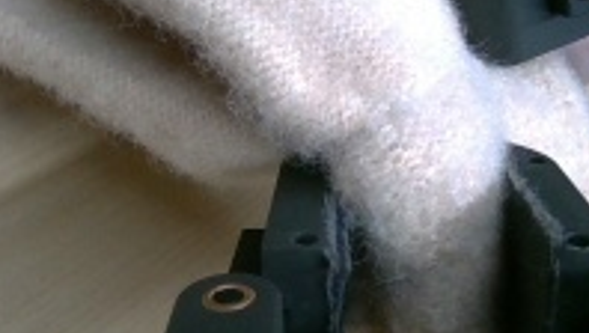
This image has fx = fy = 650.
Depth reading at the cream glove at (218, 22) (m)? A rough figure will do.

0.08 metres.

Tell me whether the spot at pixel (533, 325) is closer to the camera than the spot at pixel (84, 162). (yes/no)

Yes.

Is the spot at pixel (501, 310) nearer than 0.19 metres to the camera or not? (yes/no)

Yes.

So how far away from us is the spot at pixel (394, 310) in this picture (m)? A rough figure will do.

0.09 metres.

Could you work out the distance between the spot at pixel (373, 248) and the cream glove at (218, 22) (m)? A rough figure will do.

0.04 metres.

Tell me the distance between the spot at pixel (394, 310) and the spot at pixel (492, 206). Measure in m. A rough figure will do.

0.02 metres.

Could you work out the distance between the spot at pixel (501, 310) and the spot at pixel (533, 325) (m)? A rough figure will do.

0.01 metres.

